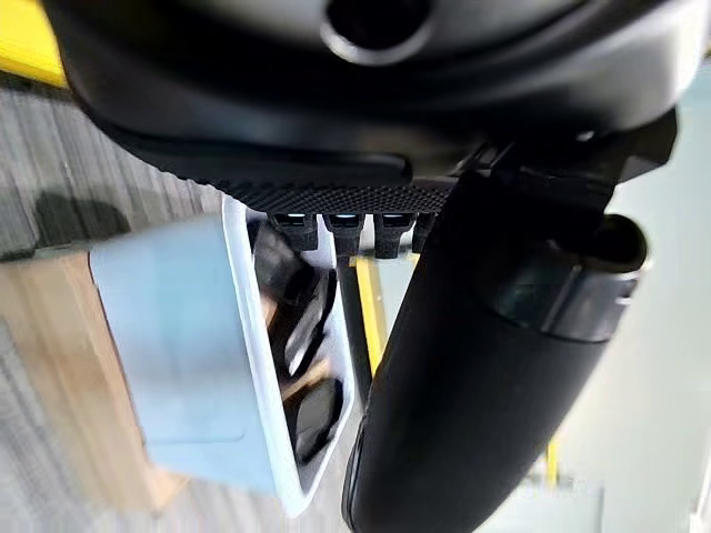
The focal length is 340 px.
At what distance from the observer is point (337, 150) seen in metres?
0.053

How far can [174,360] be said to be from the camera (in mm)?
511

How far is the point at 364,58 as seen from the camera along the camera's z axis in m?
0.043

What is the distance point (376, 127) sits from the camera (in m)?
0.049

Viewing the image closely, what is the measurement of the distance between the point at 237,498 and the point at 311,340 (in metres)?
0.743

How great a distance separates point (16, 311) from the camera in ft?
1.781

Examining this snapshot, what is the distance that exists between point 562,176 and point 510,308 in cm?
2.1

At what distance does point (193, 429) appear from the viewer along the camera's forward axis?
1.757ft

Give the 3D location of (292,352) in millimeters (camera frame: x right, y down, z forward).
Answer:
(-149, 130, 609)

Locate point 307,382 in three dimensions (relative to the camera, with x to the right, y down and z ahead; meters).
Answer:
(-0.130, 0.194, 0.643)

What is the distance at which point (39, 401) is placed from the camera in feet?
1.903

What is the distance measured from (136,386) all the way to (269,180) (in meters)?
0.650

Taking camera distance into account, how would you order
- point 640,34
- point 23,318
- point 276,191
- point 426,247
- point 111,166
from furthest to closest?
point 111,166 → point 23,318 → point 276,191 → point 426,247 → point 640,34

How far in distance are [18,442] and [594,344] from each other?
841 millimetres

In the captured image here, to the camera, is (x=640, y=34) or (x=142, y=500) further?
(x=142, y=500)

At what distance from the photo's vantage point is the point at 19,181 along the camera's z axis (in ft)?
1.880
